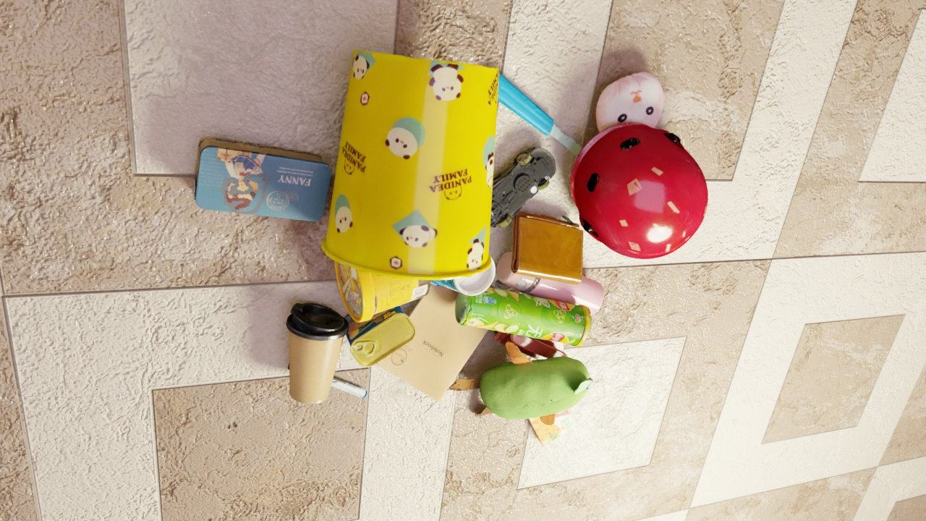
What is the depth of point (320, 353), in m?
0.962
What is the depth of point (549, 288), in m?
1.108
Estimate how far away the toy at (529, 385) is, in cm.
116.1
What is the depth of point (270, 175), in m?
0.865
